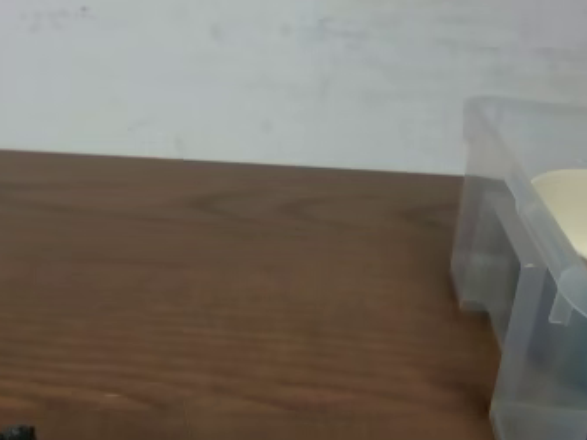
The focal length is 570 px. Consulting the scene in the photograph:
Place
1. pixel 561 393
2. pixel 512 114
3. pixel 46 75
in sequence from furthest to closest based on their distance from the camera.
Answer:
pixel 46 75
pixel 512 114
pixel 561 393

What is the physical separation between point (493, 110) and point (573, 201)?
8.7 centimetres

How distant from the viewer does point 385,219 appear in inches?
21.10

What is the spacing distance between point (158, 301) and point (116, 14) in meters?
0.296

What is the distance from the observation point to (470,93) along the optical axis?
590 mm

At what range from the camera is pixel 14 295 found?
39.0 cm

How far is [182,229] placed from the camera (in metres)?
0.488

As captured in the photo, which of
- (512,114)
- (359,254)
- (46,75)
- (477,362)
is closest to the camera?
(477,362)

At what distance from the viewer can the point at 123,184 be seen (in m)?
0.553

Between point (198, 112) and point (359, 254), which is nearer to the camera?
point (359, 254)

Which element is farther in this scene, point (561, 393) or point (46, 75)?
point (46, 75)

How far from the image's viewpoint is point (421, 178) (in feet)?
2.056

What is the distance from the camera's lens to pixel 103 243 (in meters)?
0.458

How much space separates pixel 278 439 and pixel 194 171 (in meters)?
0.348

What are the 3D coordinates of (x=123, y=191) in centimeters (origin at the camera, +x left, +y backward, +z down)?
(16.1, -54.1, -2.7)

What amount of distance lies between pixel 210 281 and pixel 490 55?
1.192ft

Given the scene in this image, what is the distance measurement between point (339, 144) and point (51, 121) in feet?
0.983

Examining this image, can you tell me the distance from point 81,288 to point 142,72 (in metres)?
0.255

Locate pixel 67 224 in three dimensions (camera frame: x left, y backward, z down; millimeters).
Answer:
(191, -481, 4)

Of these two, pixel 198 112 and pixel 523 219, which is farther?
pixel 198 112

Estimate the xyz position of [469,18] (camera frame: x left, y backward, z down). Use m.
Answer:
(-0.169, -0.553, -0.194)

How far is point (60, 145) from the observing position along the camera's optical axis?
1.980 ft

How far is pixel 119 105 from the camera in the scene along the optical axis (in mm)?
585
